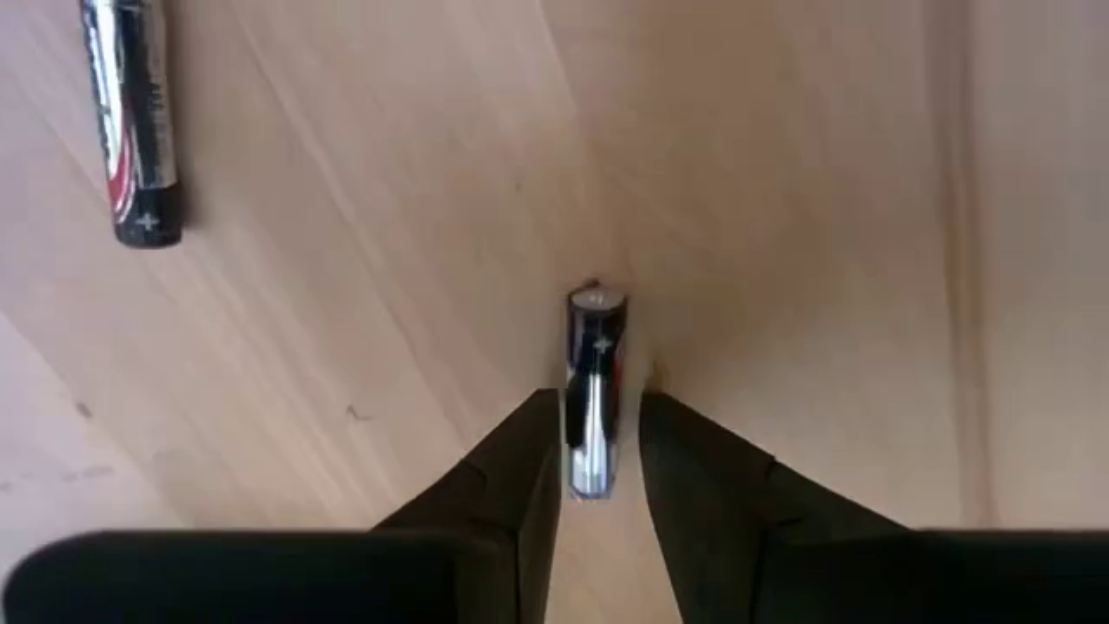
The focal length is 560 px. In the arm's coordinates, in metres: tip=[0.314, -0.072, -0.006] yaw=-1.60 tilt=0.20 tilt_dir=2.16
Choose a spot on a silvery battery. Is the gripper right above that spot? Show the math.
Silvery battery: pixel (591, 375)
Going straight down, the gripper lands at: (611, 416)
Error right in the picture ≈ -0.003 m
Error up in the picture ≈ 0.013 m
Picture right, in the arm's axes = (cos(yaw), sin(yaw)) = (cos(-1.60), sin(-1.60)) = (-0.029, -1.000)
Picture up, in the arm's axes = (-sin(yaw), cos(yaw)) = (1.000, -0.029)
Move = error right × picture right + error up × picture up = -0.003 × (-0.029, -1.000) + 0.013 × (1.000, -0.029) = (0.013, 0.003) m
Target = tip + move = (0.314, -0.072) + (0.013, 0.003) = (0.327, -0.069) m
Distance to move = √(0.013² + 0.003²) = 0.013 m
Lined up (within 0.02 m)? 0.013 < 0.02, so yes
